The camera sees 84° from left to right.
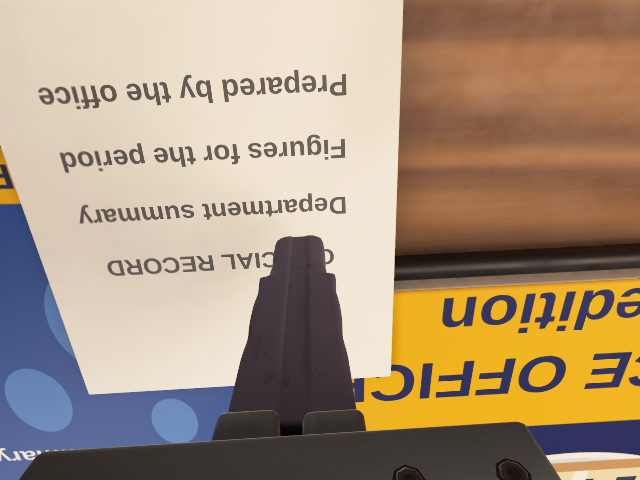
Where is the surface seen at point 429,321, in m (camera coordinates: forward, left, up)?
(0.249, -0.077, -0.057)

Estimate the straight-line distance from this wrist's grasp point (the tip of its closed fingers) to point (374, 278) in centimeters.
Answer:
7.9

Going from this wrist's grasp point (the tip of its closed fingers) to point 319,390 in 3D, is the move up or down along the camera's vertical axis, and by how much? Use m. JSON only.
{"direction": "down", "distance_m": 0.028}

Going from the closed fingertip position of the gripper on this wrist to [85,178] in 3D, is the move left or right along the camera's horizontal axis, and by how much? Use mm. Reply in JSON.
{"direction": "left", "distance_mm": 124}

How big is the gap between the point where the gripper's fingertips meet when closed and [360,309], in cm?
9.0

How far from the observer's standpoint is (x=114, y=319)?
0.770 ft

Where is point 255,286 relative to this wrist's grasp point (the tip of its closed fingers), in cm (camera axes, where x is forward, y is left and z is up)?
(6.2, 3.2, -2.4)

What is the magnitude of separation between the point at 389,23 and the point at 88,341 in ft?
0.881

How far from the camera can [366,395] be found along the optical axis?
0.275 metres

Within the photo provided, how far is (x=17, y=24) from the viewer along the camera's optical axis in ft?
0.571

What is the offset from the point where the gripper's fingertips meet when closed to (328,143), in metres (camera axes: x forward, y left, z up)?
(0.031, -0.014, 0.060)

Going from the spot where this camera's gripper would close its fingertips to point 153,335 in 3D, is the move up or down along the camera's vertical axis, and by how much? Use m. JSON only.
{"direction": "down", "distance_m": 0.059}

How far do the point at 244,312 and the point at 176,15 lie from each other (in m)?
0.172

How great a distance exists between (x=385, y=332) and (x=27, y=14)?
266mm

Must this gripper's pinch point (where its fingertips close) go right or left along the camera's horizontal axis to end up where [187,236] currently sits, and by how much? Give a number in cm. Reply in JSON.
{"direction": "left", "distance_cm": 7.1}

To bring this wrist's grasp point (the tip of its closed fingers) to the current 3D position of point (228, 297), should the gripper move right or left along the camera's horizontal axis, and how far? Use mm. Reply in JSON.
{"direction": "left", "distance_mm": 50}

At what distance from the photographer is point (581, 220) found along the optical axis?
266mm

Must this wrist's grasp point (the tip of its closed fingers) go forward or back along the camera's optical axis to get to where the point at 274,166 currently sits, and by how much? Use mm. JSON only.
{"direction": "forward", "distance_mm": 35}

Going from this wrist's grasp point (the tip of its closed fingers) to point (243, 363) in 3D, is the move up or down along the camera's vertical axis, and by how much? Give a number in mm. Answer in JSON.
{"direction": "down", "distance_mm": 25}

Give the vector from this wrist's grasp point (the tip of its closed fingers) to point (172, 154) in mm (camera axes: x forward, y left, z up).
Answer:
(31, 73, 54)
